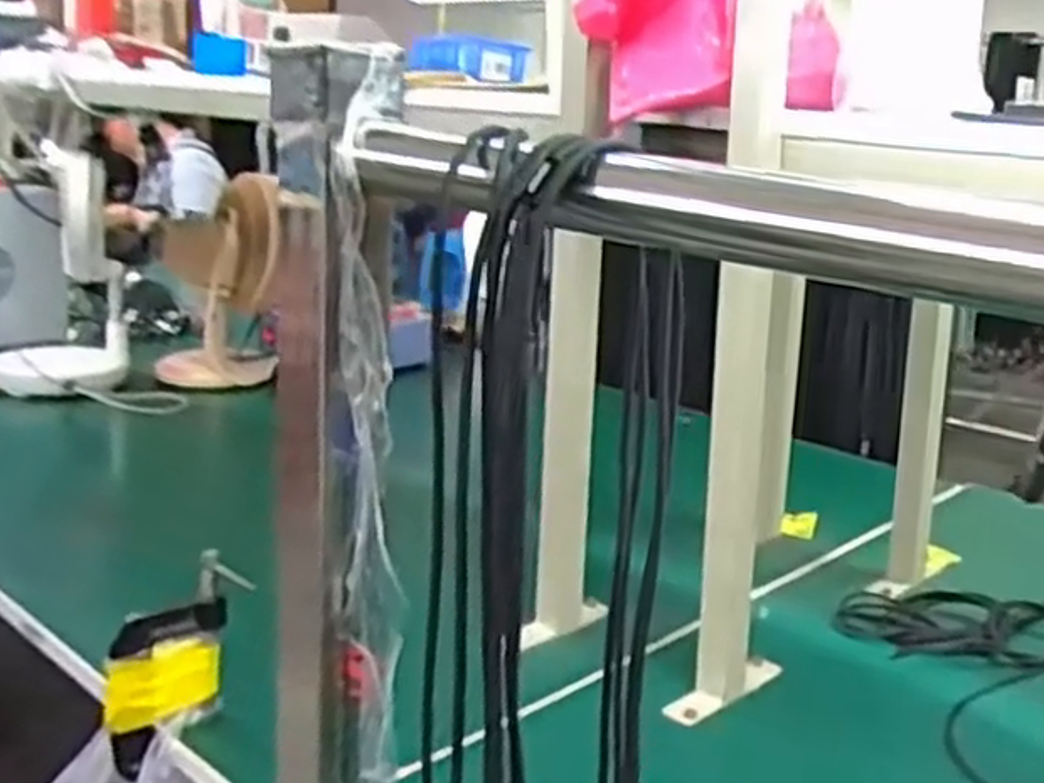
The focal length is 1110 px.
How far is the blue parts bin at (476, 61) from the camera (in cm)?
138.2
